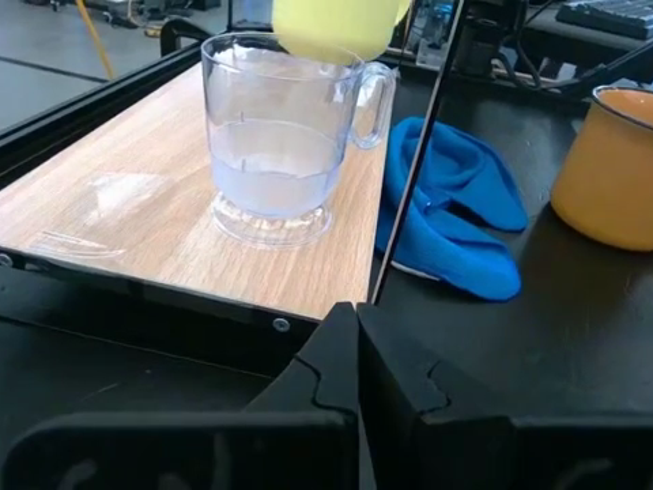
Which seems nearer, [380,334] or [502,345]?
[380,334]

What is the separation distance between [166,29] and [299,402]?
26.57 inches

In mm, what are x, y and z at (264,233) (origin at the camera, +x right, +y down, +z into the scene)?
(-31, -6, 217)

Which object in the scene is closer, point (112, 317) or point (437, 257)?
point (112, 317)

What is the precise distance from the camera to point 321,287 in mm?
197

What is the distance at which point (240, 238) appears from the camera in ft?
0.714

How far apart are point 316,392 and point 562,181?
36.9 cm

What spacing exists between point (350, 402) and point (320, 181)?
15.7 centimetres

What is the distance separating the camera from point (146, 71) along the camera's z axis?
480mm

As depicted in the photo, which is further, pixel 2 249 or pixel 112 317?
pixel 112 317

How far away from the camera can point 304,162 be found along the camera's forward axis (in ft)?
0.641

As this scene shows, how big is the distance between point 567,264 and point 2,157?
1.382 ft

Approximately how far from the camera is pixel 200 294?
0.184 meters

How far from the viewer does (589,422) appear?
0.116 ft

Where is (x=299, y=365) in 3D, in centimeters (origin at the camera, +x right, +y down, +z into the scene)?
(-0.4, 2.0, 7.2)

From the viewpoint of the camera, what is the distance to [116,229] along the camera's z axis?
0.212 m

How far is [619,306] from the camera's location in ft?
0.954

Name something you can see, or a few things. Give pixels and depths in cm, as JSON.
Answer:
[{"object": "thin black frame post", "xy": [423, 147], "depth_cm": 13.3}]
